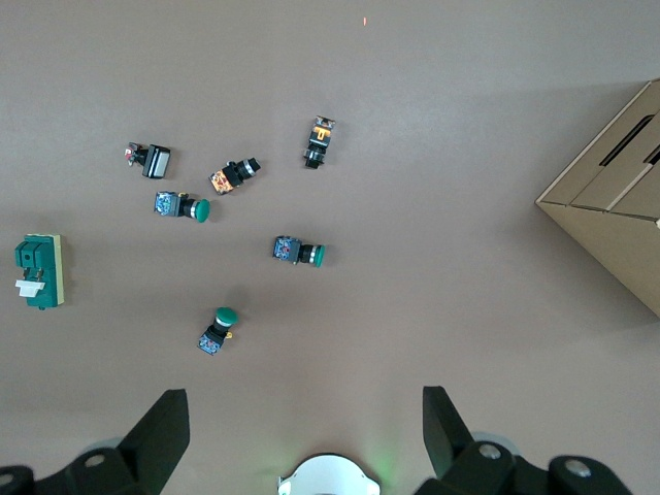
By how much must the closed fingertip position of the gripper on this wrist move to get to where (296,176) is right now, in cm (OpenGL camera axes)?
(-4.7, 17.5, -47.6)

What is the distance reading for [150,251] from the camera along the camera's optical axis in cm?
66.7

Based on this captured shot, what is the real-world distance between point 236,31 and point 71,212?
398 millimetres

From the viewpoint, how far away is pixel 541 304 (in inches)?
26.64

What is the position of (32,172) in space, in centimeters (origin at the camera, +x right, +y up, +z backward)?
(-48.8, 12.4, -64.3)

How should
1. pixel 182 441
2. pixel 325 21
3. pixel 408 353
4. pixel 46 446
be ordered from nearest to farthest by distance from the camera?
pixel 182 441, pixel 325 21, pixel 408 353, pixel 46 446

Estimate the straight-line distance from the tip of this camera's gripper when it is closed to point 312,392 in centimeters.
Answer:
58.6

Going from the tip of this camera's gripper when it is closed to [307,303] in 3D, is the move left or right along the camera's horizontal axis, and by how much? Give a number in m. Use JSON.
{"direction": "left", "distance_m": 0.031}

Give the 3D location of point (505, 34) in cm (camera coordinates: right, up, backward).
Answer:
(26.0, 32.2, -59.4)

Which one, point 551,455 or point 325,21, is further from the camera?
point 551,455

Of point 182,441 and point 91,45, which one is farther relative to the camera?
point 91,45

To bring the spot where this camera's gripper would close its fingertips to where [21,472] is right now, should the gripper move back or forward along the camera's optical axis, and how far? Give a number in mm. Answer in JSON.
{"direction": "back", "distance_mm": 66}

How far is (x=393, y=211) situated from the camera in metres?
0.649

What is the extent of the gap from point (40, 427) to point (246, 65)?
753 millimetres

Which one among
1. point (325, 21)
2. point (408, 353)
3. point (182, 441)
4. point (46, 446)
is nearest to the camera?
point (182, 441)

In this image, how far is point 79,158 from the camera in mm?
638

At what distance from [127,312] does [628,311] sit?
2.837 feet

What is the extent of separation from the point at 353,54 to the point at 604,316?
23.80 inches

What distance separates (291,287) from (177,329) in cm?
21.5

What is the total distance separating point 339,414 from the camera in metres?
0.723

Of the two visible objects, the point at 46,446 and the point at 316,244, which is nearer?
the point at 316,244

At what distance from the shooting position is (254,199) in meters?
0.647

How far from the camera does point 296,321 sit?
0.689 metres

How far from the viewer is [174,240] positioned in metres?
0.663

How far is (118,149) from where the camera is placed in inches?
24.96

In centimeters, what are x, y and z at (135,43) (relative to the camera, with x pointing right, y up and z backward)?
(-30.0, 31.3, -60.2)

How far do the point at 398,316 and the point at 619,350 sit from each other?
0.393m
